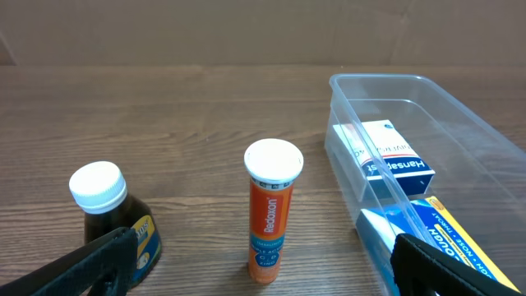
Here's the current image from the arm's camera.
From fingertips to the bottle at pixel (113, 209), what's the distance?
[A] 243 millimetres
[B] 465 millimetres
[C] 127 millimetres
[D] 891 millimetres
C
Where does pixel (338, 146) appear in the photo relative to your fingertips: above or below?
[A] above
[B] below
A
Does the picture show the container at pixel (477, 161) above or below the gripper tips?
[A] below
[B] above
B
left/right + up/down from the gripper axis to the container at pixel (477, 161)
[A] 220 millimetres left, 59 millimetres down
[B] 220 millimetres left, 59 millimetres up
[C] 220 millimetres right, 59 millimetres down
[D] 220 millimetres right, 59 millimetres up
C
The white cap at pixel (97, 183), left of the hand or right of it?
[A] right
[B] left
B
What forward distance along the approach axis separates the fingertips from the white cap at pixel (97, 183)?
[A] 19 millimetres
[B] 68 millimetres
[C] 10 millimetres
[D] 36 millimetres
B
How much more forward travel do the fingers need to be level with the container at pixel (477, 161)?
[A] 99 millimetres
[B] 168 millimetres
B
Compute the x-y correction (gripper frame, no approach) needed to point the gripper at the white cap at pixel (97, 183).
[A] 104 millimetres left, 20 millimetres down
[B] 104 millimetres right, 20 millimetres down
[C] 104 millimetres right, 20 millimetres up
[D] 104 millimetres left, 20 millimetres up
A
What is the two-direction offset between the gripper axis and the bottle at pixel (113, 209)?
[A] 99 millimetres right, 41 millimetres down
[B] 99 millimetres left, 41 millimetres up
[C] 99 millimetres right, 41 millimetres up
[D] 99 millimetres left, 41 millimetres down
D
